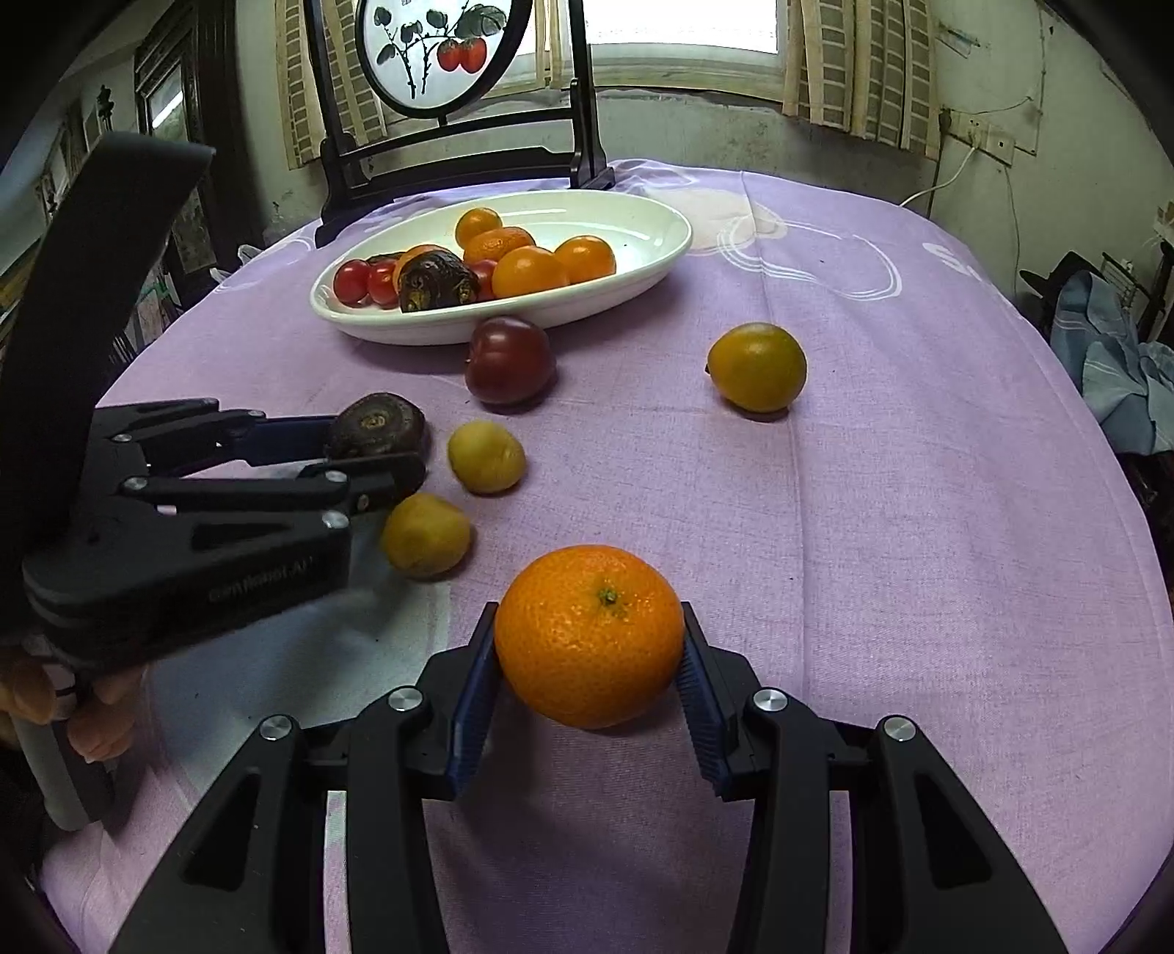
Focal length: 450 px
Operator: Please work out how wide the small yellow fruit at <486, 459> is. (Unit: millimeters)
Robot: 25 mm.
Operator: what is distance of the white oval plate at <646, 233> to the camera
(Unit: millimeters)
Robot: 288 mm.
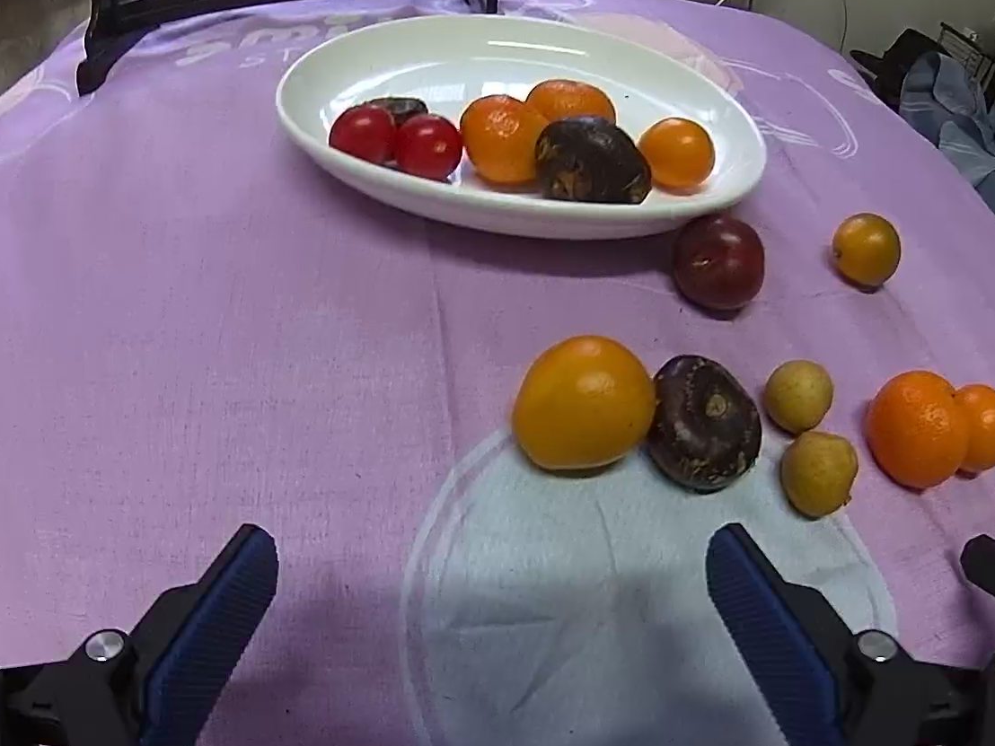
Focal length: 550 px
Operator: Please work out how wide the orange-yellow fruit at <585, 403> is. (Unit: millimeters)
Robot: 41 mm.
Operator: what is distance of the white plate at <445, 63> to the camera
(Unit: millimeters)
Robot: 317 mm.
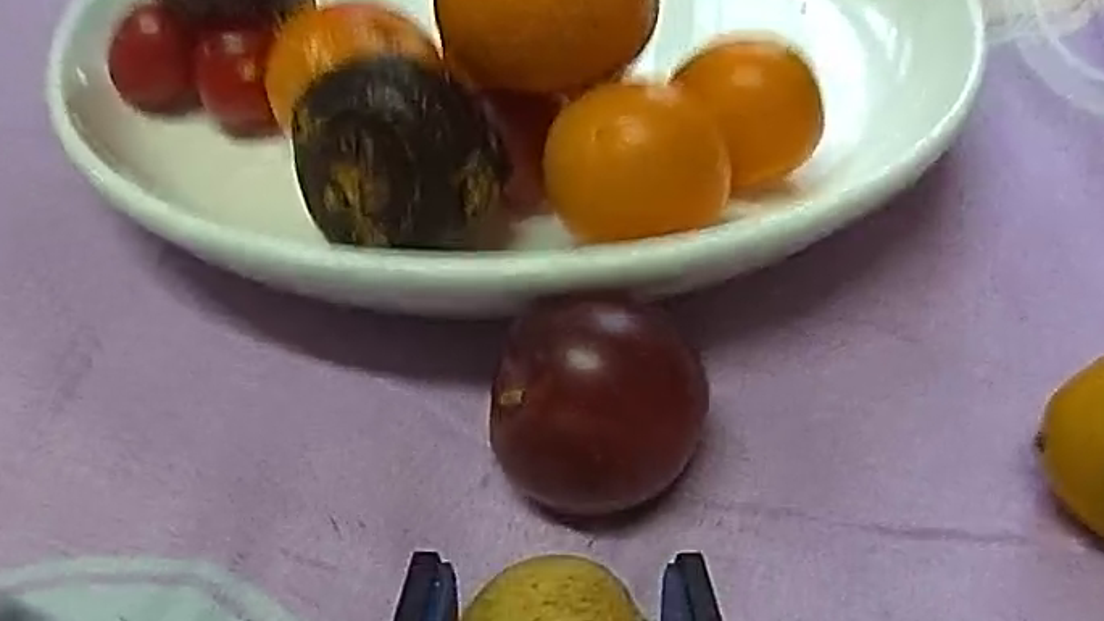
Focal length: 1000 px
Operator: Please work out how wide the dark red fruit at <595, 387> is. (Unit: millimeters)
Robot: 37 mm.
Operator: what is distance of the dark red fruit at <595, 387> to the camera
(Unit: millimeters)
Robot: 165 mm.
